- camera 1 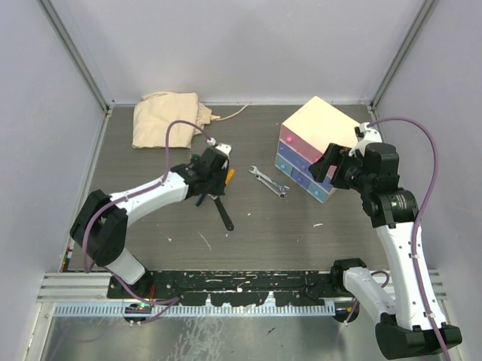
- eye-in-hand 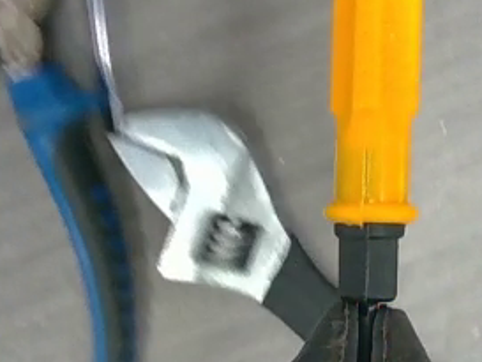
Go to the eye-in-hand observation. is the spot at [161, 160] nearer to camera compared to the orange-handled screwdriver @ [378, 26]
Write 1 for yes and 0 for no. 0
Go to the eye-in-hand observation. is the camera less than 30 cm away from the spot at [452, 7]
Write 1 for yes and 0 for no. 1
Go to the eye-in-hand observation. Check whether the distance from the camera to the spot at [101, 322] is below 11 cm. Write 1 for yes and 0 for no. 0
